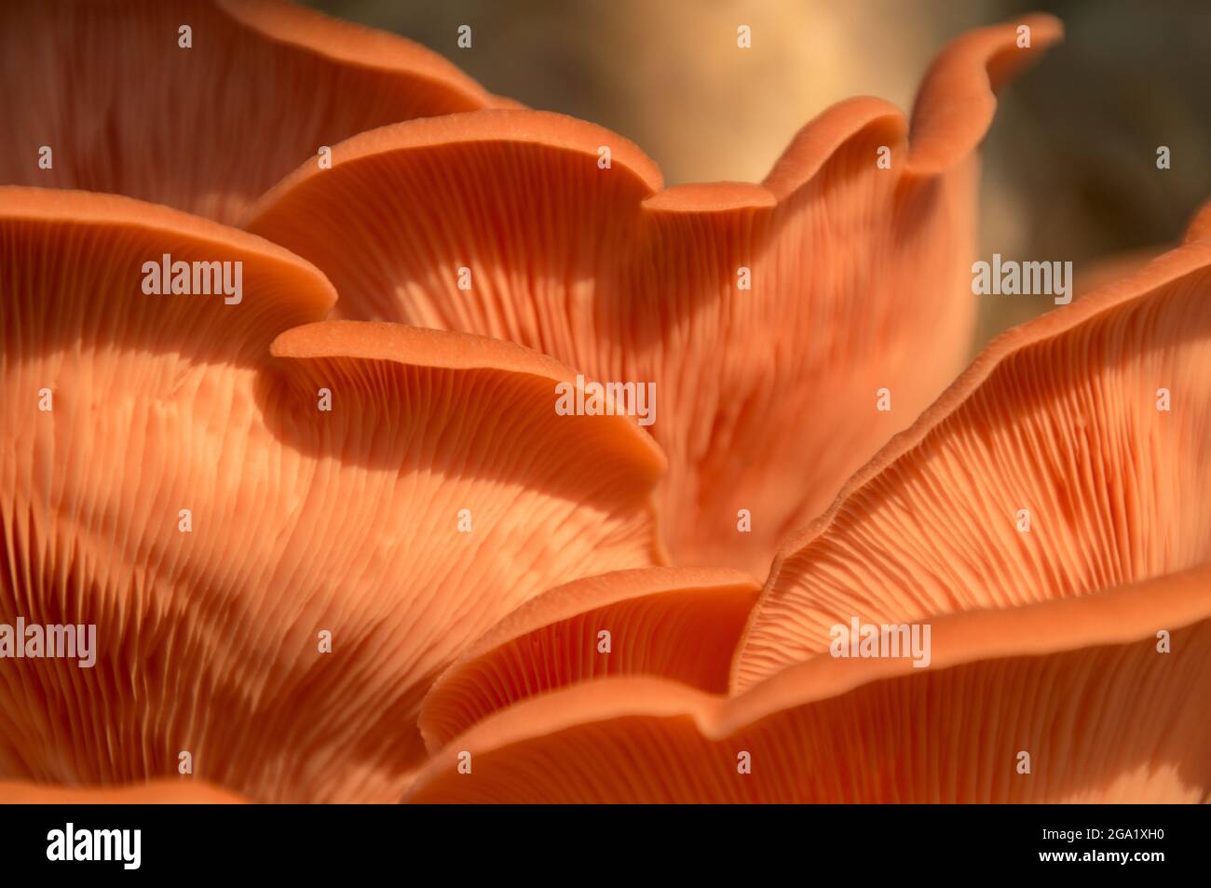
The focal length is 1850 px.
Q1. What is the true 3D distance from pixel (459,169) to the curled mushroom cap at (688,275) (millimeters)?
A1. 19 mm

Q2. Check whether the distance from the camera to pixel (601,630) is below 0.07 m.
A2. no

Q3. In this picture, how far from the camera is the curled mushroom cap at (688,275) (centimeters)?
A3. 13.7 cm

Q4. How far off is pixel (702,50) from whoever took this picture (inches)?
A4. 7.2 in

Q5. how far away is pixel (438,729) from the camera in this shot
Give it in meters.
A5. 0.128 m

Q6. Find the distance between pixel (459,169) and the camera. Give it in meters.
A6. 0.131 m

